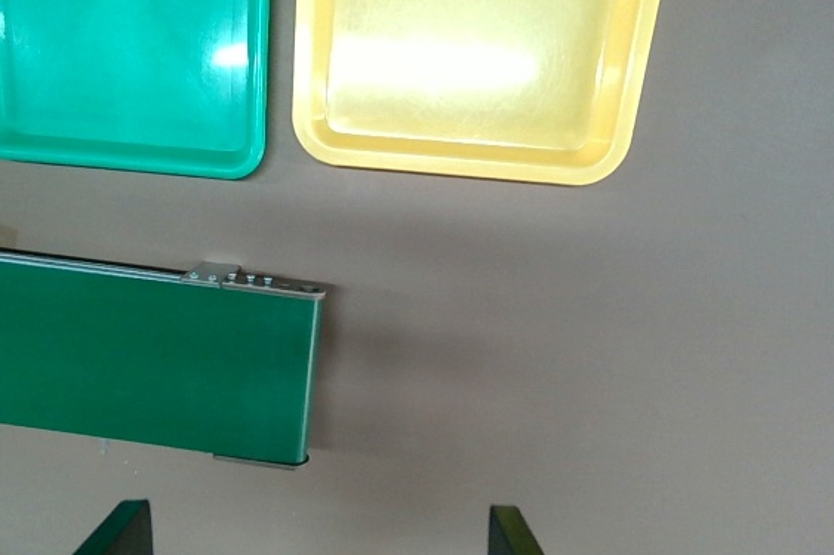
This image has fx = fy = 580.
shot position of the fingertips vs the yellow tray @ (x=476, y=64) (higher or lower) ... lower
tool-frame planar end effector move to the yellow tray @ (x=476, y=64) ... 0.103 meters right and 0.221 meters up
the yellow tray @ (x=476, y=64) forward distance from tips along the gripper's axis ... 0.318 meters
